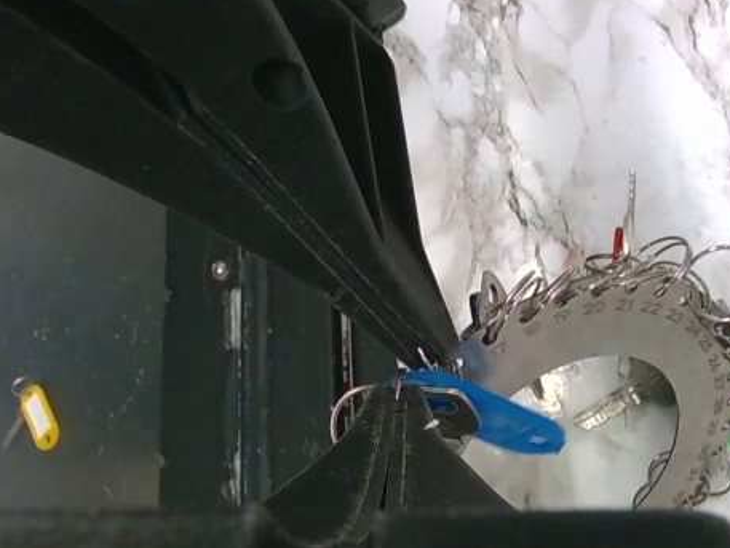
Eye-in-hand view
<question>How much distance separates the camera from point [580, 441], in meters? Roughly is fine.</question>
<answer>approx. 0.25 meters</answer>
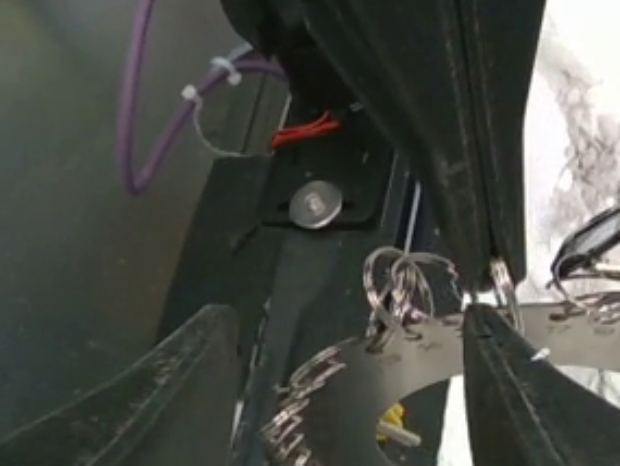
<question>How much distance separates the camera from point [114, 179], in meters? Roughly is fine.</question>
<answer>approx. 0.54 meters</answer>
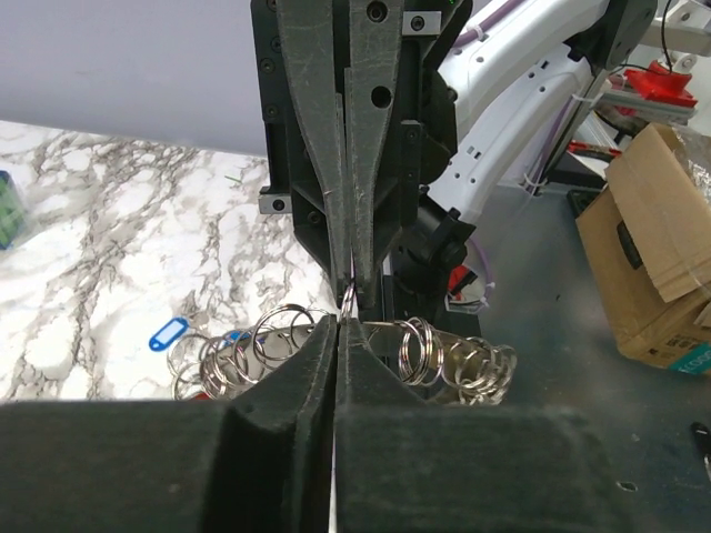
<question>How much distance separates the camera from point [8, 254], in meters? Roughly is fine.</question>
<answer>approx. 0.52 meters</answer>
